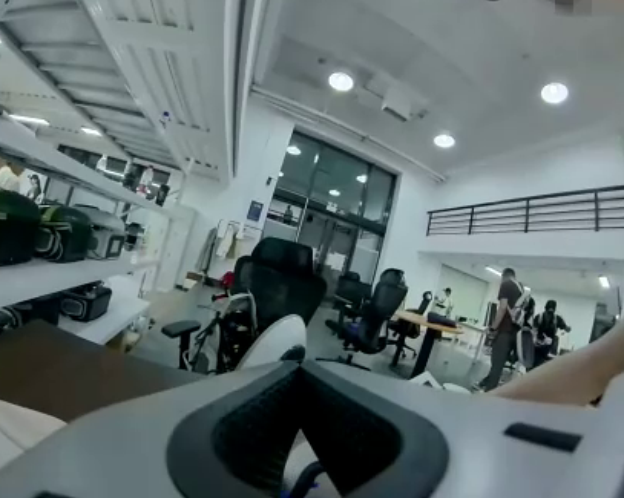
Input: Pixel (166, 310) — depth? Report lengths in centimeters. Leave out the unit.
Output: 277
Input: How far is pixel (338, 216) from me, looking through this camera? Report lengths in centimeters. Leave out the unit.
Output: 604
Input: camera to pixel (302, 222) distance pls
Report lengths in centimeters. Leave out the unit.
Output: 575
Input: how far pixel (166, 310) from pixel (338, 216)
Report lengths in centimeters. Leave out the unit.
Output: 455
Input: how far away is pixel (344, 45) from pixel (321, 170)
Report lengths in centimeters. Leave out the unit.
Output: 304
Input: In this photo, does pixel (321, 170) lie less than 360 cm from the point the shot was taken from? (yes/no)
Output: No
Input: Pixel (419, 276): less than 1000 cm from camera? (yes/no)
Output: Yes
